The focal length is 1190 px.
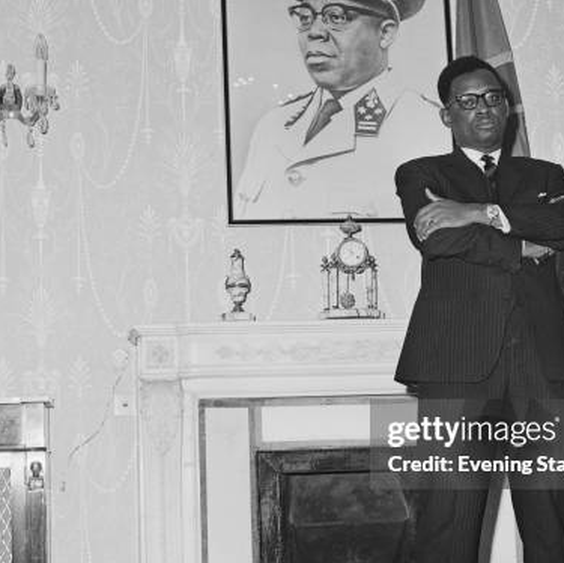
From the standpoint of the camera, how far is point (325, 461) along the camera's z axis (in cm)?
377

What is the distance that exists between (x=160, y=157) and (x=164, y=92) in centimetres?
24

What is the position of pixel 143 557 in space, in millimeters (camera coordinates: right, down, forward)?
(-424, 847, 3650)

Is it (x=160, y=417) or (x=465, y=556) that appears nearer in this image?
(x=465, y=556)

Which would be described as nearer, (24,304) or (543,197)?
(543,197)

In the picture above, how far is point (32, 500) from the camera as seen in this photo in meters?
3.57

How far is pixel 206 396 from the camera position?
3.72 m

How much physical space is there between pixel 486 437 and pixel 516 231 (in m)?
0.49

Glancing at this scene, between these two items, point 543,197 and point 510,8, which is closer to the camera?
point 543,197

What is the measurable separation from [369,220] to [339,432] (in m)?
0.83

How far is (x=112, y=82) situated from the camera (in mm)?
4231

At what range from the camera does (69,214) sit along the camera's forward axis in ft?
13.6

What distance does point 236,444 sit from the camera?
3.73m

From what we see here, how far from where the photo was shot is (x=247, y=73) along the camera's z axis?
168 inches

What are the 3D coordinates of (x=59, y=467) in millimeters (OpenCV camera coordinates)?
(-750, 626, 4014)

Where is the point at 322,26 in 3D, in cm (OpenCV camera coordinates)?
(15, -92, 433)

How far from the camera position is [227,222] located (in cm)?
418

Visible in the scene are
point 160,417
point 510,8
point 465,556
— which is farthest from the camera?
point 510,8

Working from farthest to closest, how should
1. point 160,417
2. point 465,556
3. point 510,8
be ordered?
point 510,8
point 160,417
point 465,556

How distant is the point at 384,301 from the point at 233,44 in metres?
1.07

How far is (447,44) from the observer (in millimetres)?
4332

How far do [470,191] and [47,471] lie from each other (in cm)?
168

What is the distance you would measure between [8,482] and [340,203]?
58.8 inches
